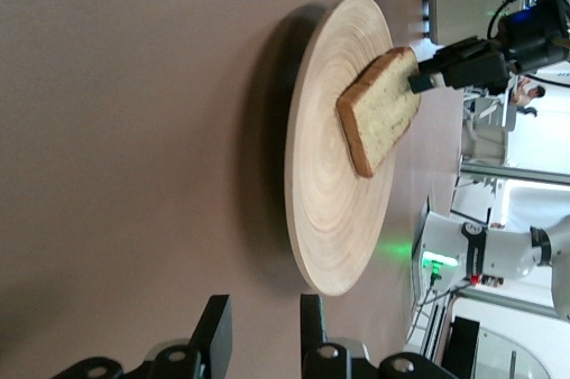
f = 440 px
Do I correct left or right to get aligned with the bread located at column 376, row 108?
Right.

would 0.1 meters of forward travel leave the gripper short of the pale wooden plate located at column 337, row 206
(yes/no)
Yes.

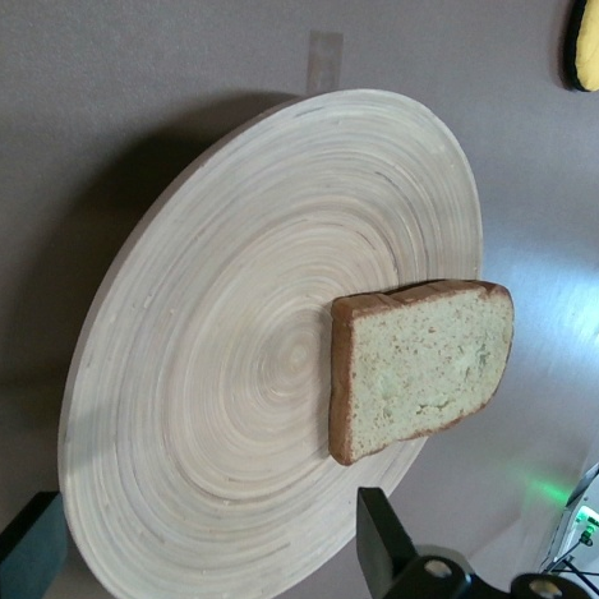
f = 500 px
Do I correct left or right to get aligned with the pale wooden plate located at column 207, row 497?
Left.

would 0.2 meters of forward travel leave the gripper short of the pale wooden plate located at column 207, row 497
(yes/no)
No.

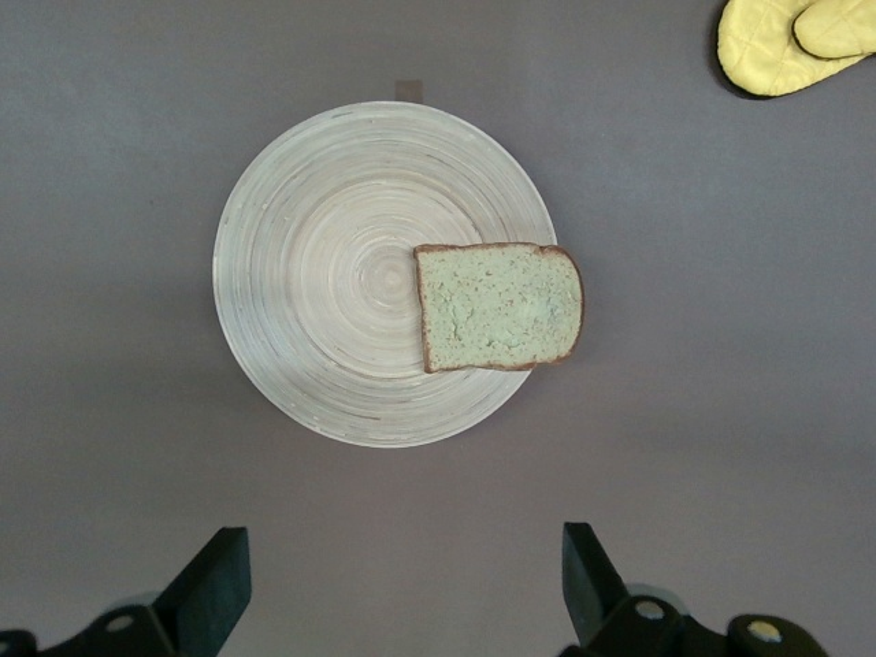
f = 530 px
Do I correct left or right to get aligned with the bread located at column 503, row 304?
Right.

would 0.71 meters of forward travel leave the gripper short of the plate located at column 370, row 181
(yes/no)
No.

